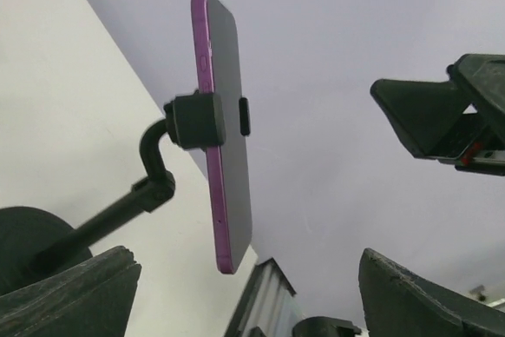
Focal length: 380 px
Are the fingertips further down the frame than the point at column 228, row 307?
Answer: Nope.
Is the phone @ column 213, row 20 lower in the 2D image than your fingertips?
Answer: Nope.
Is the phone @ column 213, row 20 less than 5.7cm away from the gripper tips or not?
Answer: Nope.
